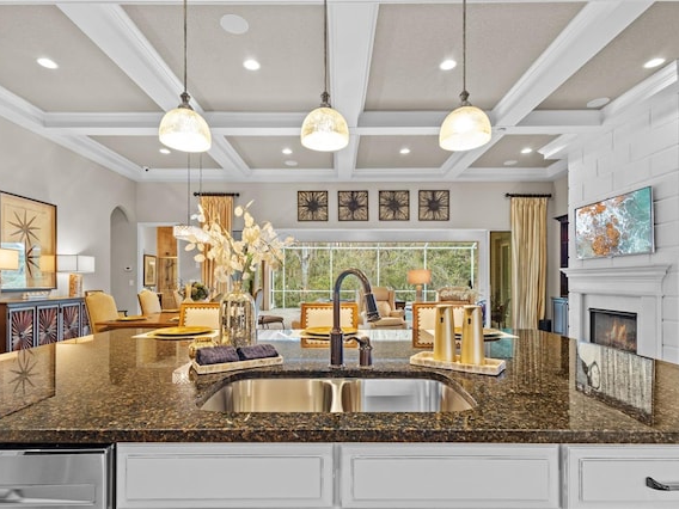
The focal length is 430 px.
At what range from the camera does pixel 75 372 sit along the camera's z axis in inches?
53.9

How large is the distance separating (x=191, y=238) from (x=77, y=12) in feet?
6.35

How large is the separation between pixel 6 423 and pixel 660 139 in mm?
4614

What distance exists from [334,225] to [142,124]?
10.8ft

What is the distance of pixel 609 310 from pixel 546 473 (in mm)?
4252

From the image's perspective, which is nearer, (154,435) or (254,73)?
(154,435)

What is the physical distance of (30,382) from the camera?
1232mm

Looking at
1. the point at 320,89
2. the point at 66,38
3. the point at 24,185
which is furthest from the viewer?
the point at 24,185

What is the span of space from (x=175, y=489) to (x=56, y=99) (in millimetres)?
4404

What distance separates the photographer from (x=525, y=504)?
0.89m

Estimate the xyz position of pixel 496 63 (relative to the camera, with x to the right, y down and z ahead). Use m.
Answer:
(1.22, -1.48, 3.34)

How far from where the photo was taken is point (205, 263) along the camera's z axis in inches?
270

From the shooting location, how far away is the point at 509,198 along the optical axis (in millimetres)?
6942

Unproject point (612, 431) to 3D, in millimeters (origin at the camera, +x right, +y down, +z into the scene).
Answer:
(555, 361, 872)

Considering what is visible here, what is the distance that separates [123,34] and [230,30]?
2.31 ft

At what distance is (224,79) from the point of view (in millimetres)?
3601

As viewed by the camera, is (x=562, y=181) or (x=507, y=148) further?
(x=562, y=181)

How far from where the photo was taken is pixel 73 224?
210 inches

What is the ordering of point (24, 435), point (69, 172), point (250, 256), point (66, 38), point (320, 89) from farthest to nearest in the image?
point (69, 172) > point (320, 89) > point (66, 38) > point (250, 256) > point (24, 435)

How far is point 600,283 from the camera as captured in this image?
14.8 feet

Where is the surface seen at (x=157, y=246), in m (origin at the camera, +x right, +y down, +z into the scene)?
(-4.33, -0.18, 10.18)

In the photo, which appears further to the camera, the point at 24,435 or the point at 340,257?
the point at 340,257

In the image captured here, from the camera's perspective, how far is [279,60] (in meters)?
3.27
